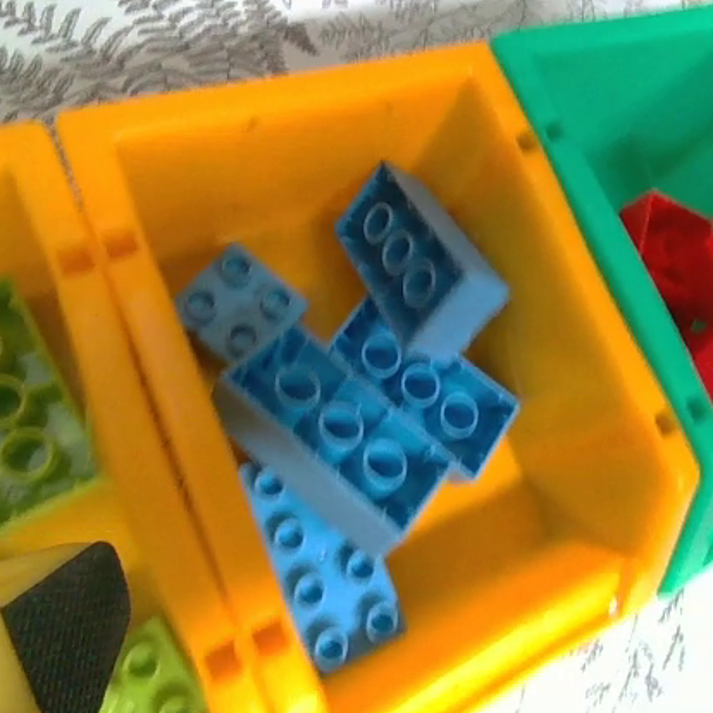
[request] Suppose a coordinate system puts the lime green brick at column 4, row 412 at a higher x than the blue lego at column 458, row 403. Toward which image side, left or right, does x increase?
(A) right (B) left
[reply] B
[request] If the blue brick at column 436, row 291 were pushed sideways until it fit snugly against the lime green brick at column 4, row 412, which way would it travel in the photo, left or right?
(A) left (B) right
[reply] A
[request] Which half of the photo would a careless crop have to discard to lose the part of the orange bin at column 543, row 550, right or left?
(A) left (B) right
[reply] B
